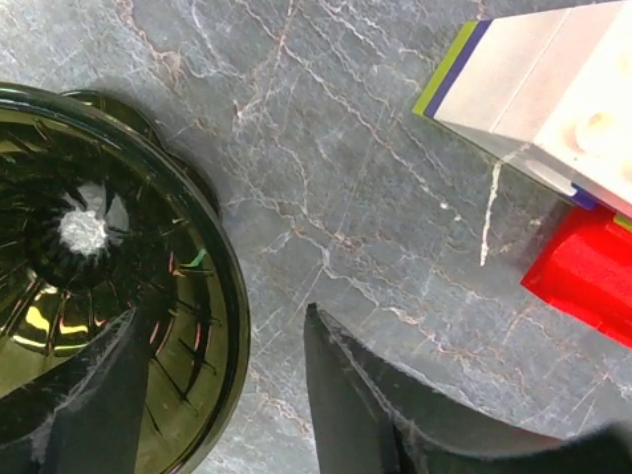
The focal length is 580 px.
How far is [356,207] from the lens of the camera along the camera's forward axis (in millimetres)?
205

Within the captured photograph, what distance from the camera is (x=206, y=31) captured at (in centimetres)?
18.0

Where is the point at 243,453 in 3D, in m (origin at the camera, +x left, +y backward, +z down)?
(0.029, -0.227, 0.088)

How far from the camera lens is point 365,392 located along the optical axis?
0.091 meters

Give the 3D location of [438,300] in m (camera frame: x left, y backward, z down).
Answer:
(-0.045, -0.222, 0.024)

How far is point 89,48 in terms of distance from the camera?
6.87 inches

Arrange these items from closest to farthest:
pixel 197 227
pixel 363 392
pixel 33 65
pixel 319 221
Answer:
pixel 363 392 < pixel 197 227 < pixel 33 65 < pixel 319 221

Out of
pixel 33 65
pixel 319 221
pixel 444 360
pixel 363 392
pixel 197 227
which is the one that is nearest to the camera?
pixel 363 392

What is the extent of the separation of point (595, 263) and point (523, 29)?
86 mm

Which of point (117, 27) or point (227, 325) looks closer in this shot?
point (227, 325)

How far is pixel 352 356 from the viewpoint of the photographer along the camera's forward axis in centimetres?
10.7

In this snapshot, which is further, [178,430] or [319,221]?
[319,221]

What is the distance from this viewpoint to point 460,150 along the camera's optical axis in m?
0.206

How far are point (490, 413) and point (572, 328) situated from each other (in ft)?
0.151

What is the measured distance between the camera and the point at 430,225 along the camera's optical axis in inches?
8.36

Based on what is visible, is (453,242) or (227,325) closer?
(227,325)

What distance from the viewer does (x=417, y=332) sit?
0.736 feet

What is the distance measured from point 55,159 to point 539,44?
126 millimetres

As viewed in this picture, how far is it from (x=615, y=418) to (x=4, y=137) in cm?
25.2

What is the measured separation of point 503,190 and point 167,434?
0.470 ft

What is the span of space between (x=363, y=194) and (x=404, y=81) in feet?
0.129

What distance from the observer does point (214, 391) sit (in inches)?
5.05

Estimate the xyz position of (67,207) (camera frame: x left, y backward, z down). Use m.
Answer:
(0.082, -0.180, -0.010)
